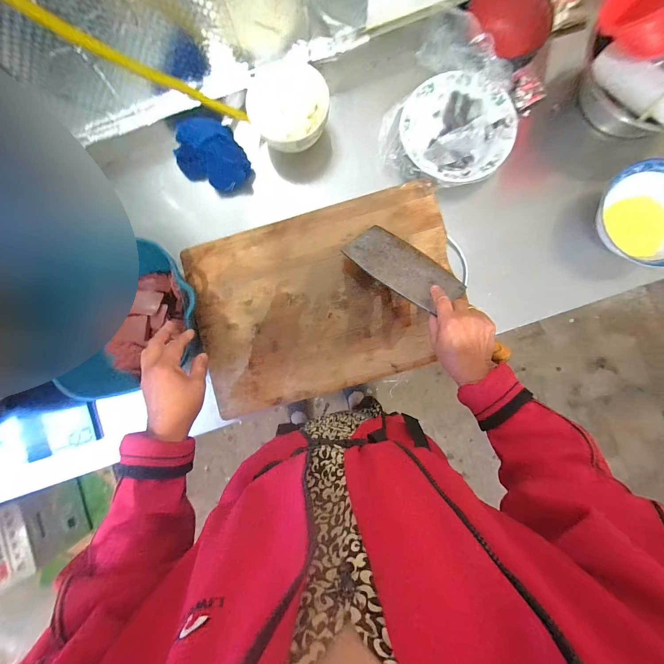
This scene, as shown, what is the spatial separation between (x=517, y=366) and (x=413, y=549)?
1.23 meters

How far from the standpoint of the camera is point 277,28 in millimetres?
484

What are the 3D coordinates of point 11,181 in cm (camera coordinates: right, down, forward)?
(-52.9, -24.8, 47.8)

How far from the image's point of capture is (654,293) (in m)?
1.18

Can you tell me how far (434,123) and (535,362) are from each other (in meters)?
1.05

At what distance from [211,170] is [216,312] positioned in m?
0.28

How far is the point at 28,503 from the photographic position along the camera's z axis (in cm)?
96.6

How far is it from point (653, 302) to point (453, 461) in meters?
1.04

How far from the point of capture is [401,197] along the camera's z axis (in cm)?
54.0

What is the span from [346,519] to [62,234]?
2.589 ft

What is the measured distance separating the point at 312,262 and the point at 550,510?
465 mm

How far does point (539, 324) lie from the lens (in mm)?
1171

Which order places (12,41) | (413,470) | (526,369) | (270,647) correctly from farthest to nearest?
(526,369) → (12,41) → (413,470) → (270,647)

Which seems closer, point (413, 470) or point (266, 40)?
point (413, 470)

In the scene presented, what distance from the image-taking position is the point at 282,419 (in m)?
1.32

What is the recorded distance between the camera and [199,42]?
475 mm

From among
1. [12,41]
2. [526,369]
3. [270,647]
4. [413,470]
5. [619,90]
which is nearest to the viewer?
[270,647]

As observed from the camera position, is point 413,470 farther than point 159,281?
No

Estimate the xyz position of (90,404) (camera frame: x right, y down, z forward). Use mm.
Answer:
(-468, 140, 561)

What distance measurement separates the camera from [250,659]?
0.13 meters

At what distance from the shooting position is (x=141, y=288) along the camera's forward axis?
508 millimetres

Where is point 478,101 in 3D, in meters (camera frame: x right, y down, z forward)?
(0.259, -0.408, 0.512)

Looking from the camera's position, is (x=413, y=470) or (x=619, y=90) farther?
(x=619, y=90)
